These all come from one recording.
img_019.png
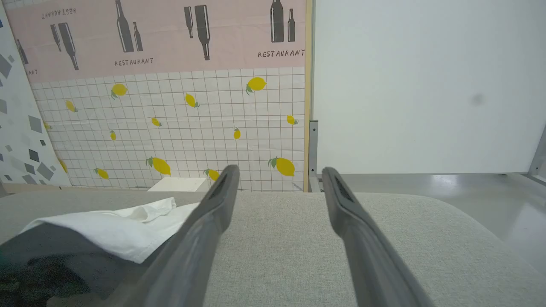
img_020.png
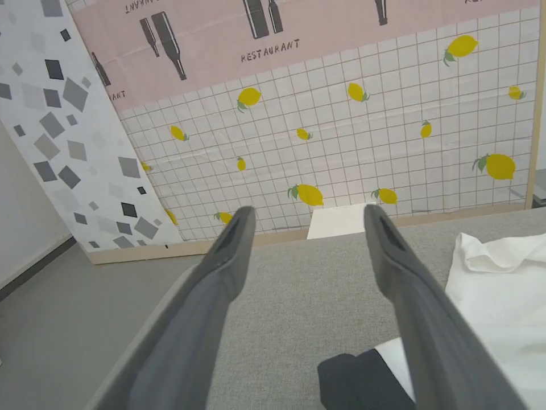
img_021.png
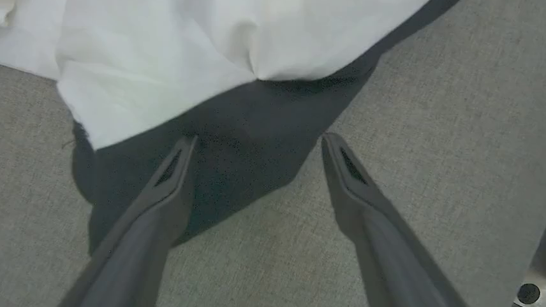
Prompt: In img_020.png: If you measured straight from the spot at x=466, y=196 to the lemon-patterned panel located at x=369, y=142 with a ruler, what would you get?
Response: Approximately 14.6 inches.

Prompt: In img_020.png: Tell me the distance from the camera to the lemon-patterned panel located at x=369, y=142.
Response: The depth is 33.3 inches.

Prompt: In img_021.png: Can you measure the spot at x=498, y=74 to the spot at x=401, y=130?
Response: Approximately 2.5 inches.

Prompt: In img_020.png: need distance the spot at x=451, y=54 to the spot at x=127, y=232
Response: Best guess: 53.8 inches.

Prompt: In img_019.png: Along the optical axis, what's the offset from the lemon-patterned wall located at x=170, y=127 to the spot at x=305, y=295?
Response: Just about -28.2 inches.

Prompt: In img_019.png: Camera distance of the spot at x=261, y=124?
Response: 35.4 inches from the camera.

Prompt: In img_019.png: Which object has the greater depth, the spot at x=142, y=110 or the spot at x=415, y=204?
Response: The spot at x=142, y=110 lies farther out.

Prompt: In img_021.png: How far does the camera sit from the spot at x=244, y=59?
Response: The depth is 5.0 inches.

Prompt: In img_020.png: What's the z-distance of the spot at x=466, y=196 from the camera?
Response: 33.6 inches or so.

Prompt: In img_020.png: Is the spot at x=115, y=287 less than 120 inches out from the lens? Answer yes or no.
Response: yes

